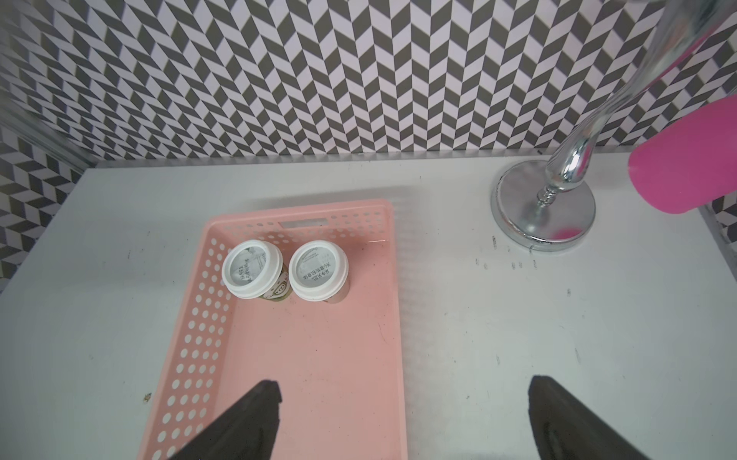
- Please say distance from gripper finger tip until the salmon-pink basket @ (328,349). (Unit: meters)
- 0.272m
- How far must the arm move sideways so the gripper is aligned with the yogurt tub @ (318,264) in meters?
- 0.088m to the left
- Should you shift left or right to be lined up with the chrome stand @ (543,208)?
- Right
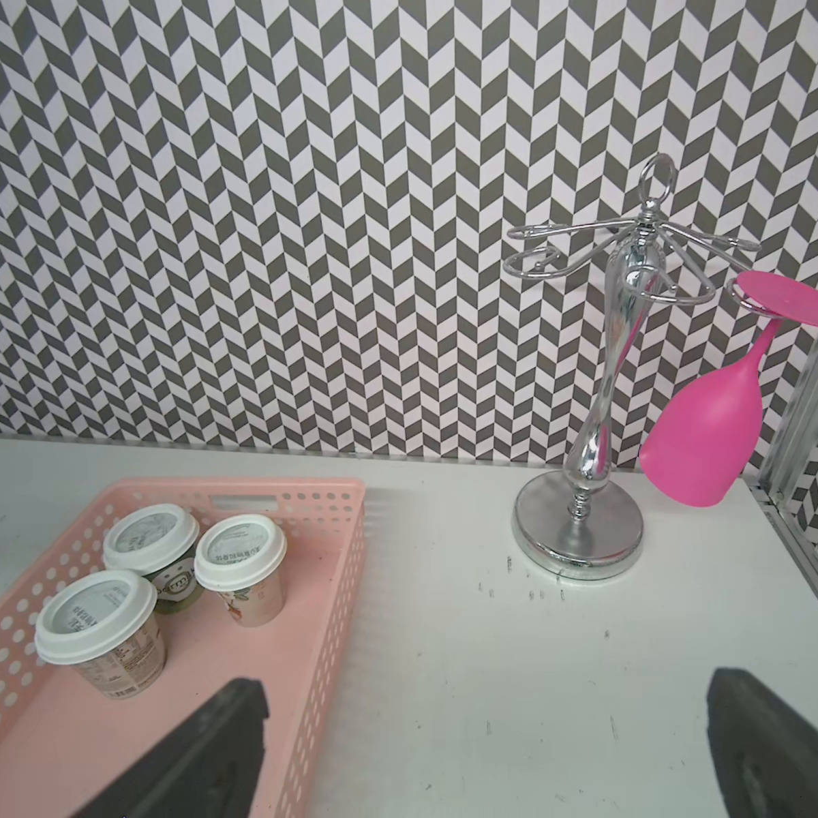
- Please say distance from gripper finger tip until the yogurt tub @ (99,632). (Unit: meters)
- 0.356m
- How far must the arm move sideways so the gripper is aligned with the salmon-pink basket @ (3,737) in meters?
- 0.340m to the left
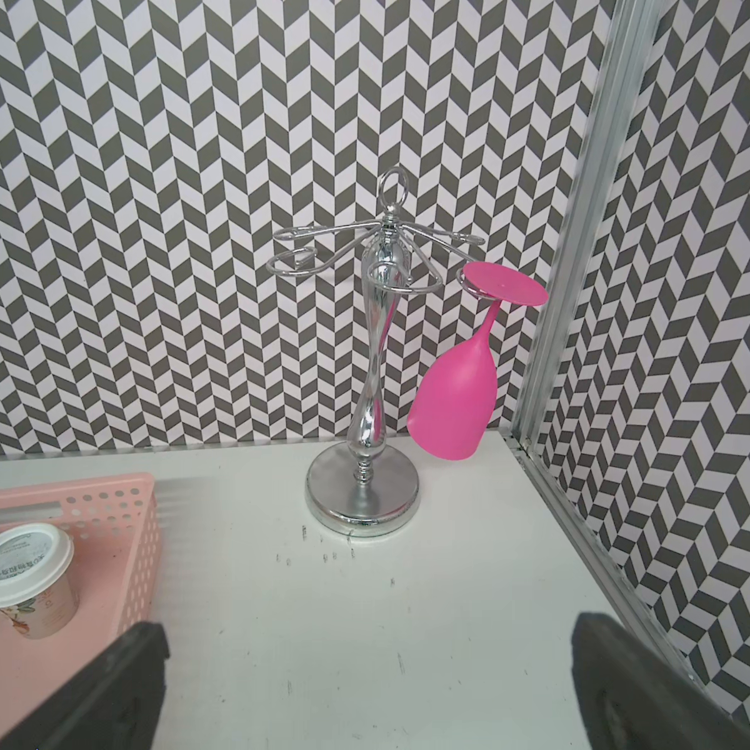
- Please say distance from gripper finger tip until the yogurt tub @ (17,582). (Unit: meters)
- 0.368m
